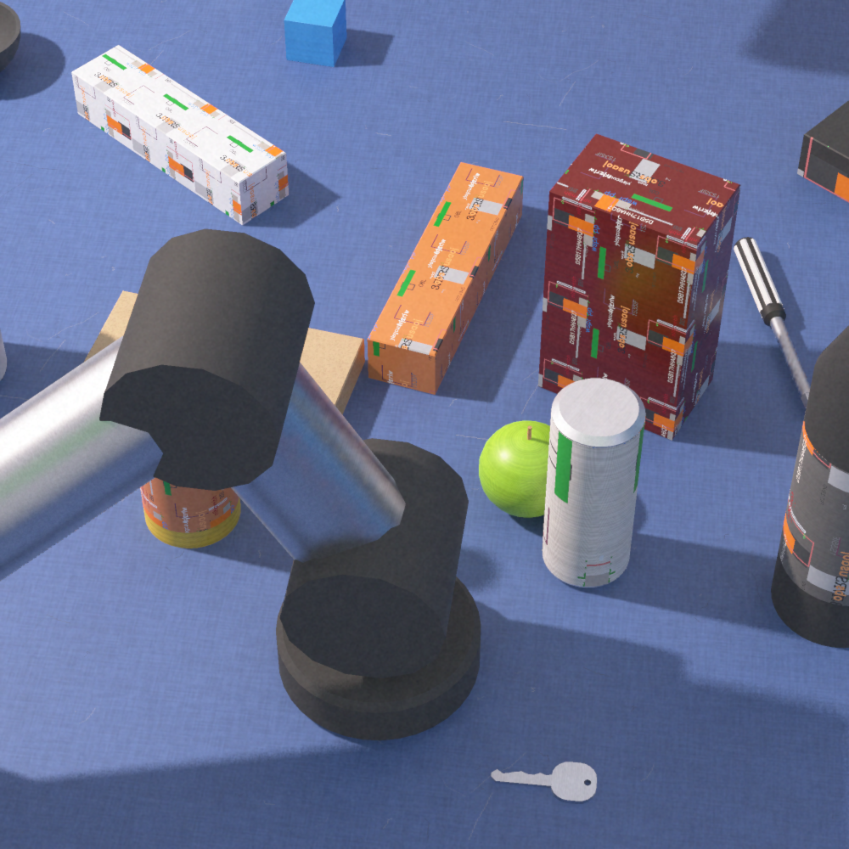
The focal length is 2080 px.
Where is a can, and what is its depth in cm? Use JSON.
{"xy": [592, 481], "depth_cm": 117.6}
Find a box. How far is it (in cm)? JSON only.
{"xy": [636, 278], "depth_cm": 125.1}
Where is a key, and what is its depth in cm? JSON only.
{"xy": [559, 781], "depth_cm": 115.5}
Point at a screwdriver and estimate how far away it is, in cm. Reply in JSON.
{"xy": [771, 308], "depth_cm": 139.3}
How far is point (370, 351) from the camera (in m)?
1.350
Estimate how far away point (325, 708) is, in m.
1.162
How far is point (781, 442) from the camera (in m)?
1.331
